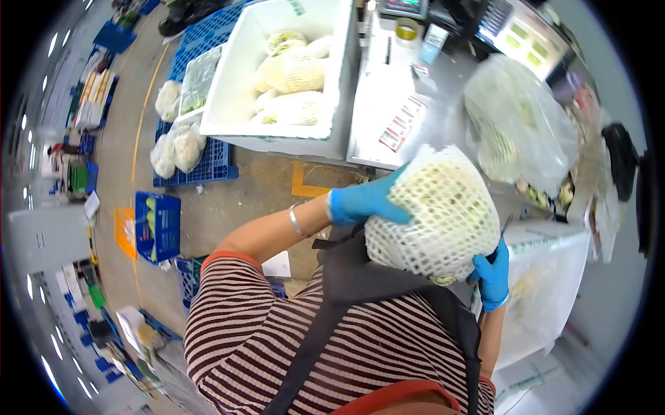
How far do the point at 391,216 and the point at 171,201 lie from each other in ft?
6.76

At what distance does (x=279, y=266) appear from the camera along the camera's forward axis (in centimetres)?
151.3

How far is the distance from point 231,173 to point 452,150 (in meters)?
1.58

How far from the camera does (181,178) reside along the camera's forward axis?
5.052 feet

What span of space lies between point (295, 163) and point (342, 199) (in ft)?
4.35

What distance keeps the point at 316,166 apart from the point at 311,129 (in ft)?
3.22

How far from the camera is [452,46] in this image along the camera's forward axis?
1.775 ft

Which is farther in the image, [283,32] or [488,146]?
[283,32]

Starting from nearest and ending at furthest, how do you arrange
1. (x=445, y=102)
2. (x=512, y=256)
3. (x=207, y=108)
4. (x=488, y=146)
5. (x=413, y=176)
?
(x=413, y=176), (x=512, y=256), (x=488, y=146), (x=207, y=108), (x=445, y=102)

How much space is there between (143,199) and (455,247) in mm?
2287

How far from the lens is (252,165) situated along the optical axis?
5.273ft

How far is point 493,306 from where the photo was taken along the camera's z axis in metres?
0.25

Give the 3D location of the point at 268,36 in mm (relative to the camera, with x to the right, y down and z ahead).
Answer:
(-266, -753, 697)

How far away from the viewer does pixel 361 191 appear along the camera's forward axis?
327 mm

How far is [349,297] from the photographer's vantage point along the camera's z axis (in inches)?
8.09

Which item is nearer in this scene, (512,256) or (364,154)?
(512,256)

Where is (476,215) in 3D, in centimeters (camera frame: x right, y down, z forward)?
(19.8, 1.3, 23.5)

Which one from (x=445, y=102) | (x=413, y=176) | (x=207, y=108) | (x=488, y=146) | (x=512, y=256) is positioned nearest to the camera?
(x=413, y=176)

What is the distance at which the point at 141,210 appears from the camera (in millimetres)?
1519

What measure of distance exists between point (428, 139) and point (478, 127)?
184mm

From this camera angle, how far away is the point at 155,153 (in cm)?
132.7

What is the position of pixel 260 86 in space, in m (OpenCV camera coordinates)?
(-0.278, -0.485, 0.738)

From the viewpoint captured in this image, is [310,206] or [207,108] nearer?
[310,206]
